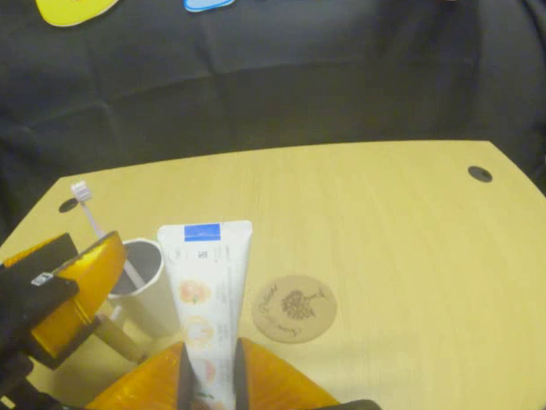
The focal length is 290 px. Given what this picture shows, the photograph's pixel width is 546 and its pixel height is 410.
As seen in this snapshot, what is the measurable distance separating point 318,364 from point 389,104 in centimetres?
56.7

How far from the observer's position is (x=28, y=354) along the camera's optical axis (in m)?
0.089

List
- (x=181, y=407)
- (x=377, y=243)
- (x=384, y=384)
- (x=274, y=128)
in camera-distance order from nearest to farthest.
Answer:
(x=181, y=407)
(x=384, y=384)
(x=377, y=243)
(x=274, y=128)

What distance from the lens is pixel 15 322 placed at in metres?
0.085

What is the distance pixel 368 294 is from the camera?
0.294m

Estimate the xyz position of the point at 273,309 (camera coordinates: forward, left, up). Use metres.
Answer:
(0.286, -0.004, -0.125)

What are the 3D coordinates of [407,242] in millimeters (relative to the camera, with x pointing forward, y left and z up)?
(350, -183, -54)

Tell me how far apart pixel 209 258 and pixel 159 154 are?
64.3 centimetres

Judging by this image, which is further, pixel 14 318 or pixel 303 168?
pixel 303 168

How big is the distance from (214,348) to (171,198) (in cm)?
41.1

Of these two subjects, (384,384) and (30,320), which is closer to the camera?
(30,320)

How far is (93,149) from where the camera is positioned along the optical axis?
644mm

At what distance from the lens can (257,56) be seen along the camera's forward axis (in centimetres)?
52.0

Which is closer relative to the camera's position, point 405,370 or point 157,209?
point 405,370

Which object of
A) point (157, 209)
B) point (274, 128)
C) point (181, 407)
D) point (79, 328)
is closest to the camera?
point (181, 407)

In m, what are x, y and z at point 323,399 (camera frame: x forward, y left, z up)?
(0.079, -0.023, -0.078)

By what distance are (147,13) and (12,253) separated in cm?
65.4

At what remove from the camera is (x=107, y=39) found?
476 mm

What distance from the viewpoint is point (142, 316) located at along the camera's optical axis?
0.219 m

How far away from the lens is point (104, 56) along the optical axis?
1.642 ft

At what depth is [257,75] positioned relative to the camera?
0.546 m

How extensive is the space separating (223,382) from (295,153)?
0.513 metres

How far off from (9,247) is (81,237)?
0.681ft
